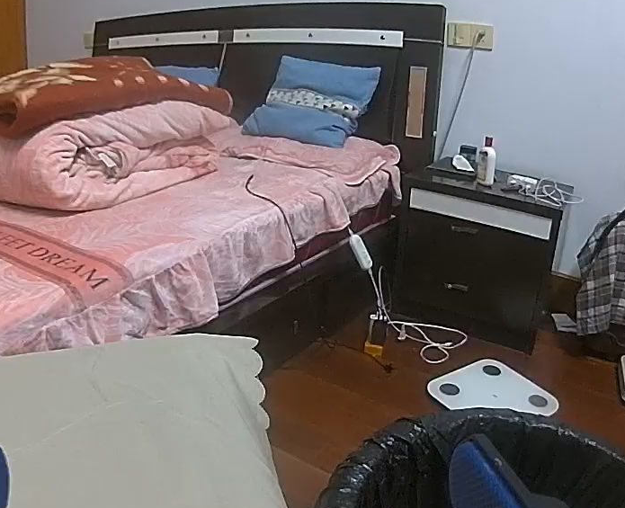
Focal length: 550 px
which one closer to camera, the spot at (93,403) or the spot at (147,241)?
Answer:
The spot at (93,403).
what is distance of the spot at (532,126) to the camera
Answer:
5.8 feet.
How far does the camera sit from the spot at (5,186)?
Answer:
3.9 feet.
